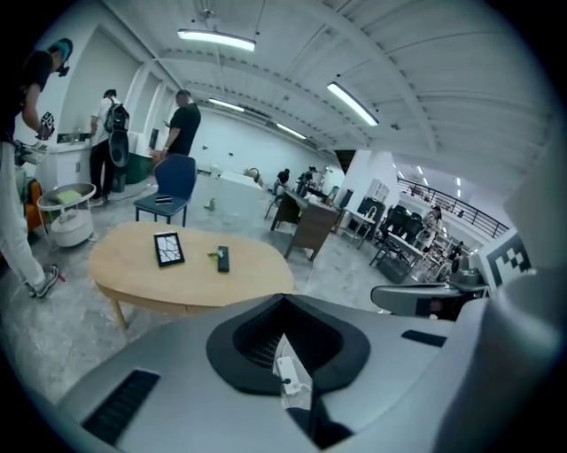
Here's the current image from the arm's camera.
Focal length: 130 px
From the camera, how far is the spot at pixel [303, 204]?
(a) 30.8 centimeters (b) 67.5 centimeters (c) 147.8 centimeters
(c)
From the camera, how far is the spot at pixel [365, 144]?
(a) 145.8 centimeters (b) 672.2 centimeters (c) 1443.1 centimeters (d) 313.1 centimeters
(d)
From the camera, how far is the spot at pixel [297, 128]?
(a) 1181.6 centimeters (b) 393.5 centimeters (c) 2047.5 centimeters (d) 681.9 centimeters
(b)
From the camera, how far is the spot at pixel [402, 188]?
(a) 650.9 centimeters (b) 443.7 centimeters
(b)
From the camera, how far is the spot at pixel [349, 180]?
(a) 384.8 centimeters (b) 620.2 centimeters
(a)
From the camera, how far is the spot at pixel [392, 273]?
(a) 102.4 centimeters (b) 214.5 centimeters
(b)
